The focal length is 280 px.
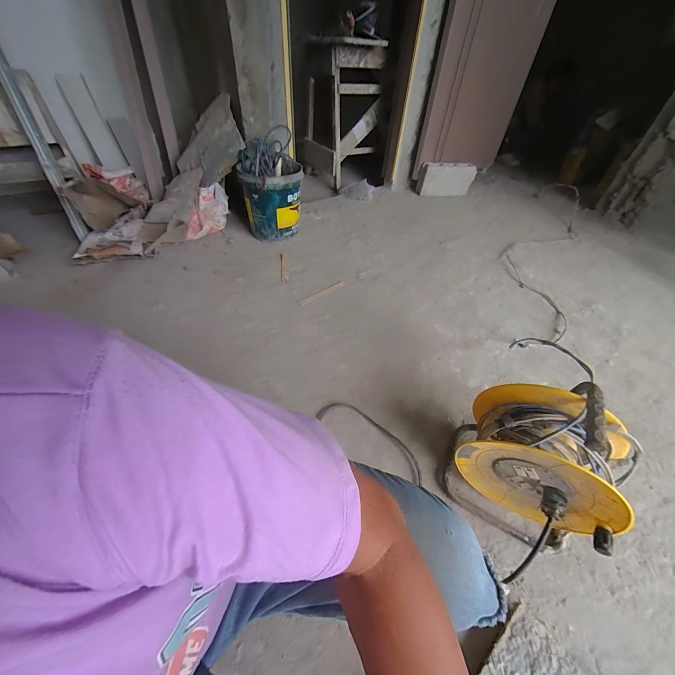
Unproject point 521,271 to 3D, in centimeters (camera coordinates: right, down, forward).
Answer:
(92.6, -33.4, 143.1)

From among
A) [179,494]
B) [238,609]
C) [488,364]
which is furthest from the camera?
[488,364]

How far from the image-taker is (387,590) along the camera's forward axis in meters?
0.202

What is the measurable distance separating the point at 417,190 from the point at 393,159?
12.82 inches

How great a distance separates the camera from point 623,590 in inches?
22.66

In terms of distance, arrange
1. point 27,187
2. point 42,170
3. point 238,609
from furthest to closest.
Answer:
point 27,187
point 42,170
point 238,609

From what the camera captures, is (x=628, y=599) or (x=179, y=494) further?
(x=628, y=599)

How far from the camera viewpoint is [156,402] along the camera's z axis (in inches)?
5.15

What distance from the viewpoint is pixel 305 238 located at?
1603mm

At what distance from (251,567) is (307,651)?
53.3 centimetres

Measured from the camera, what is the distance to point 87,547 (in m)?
0.107

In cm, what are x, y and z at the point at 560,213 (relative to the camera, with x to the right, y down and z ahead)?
(165.6, -91.9, 210.4)

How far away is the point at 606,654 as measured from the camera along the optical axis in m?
0.512

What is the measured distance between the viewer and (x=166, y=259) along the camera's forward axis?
4.675 ft

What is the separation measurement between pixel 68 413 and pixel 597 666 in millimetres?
876

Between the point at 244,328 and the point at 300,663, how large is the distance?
35.63 inches

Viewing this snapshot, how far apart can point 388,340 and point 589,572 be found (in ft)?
2.425

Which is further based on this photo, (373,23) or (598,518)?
(373,23)

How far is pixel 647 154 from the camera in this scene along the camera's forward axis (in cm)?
184.6

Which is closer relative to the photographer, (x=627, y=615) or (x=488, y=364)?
(x=627, y=615)

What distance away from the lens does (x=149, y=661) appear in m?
0.153

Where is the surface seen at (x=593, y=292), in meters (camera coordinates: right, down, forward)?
(1.170, -0.206, 1.299)

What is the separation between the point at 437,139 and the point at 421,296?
1.793 m
